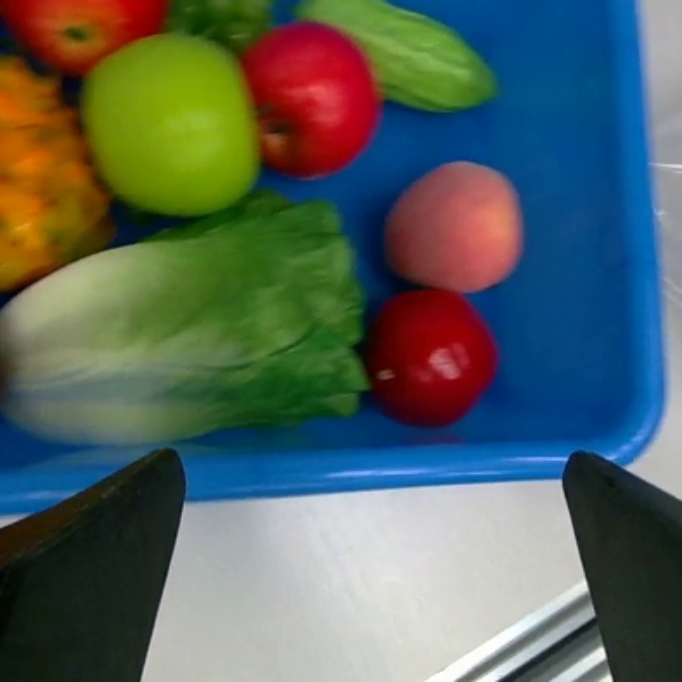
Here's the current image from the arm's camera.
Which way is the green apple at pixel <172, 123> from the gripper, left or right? left
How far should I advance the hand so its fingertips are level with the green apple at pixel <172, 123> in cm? 18.4 centimetres
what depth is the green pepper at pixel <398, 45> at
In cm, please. 38.2 centimetres
